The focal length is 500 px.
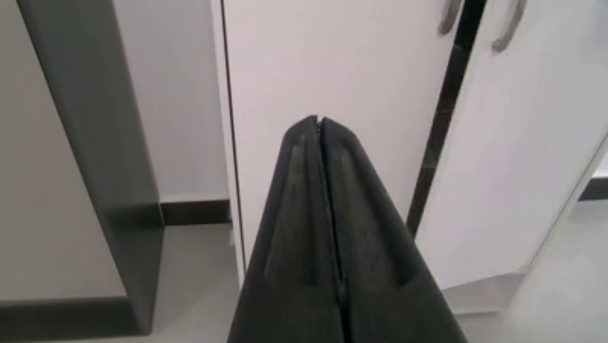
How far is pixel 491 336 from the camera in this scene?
35.74 inches

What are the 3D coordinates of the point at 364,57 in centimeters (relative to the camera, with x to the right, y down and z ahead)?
(6.3, -11.9, 51.9)

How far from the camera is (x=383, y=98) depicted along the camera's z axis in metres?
0.56

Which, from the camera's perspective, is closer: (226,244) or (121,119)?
(121,119)

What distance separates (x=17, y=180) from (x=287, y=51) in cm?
36.3

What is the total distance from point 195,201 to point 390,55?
23.98 inches

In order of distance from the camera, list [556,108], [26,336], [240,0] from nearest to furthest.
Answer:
[240,0]
[556,108]
[26,336]

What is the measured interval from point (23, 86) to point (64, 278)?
13.53 inches

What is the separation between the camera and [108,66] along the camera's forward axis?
0.69 m

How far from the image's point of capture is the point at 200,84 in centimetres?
82.6

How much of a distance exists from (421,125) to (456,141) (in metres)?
0.06

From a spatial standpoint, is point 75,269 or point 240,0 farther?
point 75,269

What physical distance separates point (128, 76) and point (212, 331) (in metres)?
0.47

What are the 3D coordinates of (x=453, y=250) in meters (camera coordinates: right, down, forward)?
(0.227, 0.121, 0.777)

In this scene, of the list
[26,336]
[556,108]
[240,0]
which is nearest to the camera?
[240,0]

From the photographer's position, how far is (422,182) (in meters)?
0.67

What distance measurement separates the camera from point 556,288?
38.54 inches

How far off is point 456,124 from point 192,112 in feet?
1.51

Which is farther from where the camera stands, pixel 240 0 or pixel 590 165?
pixel 590 165

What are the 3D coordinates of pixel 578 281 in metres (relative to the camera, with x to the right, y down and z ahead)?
(0.529, 0.212, 0.993)

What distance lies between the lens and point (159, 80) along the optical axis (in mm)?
810

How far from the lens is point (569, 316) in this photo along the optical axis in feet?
3.09

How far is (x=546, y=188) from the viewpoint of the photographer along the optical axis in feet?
2.32
